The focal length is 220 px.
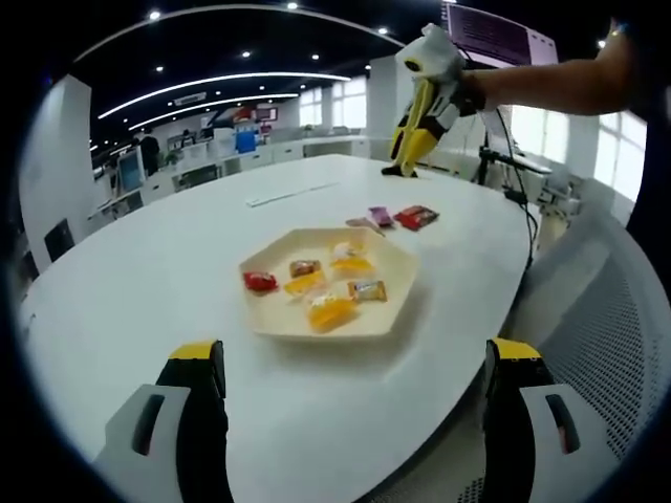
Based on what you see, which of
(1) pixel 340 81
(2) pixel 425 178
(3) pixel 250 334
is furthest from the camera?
(1) pixel 340 81

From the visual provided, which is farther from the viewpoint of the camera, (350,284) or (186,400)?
(350,284)

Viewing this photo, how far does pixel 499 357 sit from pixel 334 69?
6011mm

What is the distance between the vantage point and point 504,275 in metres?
0.28

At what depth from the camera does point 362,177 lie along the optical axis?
0.77 meters

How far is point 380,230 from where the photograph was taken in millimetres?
407

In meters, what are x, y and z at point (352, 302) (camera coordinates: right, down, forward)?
(0.006, 0.055, 0.235)

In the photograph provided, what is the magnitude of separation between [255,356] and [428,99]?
1.187ft

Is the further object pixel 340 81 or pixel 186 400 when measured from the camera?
pixel 340 81

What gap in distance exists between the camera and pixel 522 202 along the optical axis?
22.34 inches

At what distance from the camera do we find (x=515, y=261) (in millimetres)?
315

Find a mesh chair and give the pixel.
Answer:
(608,304)

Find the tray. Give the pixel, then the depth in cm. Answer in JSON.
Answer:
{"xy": [403, 276], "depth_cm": 27.3}

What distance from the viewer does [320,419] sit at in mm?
138

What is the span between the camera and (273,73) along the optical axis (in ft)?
12.17

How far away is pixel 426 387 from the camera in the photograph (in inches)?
6.26

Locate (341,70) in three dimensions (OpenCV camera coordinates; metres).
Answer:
(-0.148, -4.433, 4.100)

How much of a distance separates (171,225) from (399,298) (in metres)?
0.61

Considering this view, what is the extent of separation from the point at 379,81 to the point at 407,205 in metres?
4.57
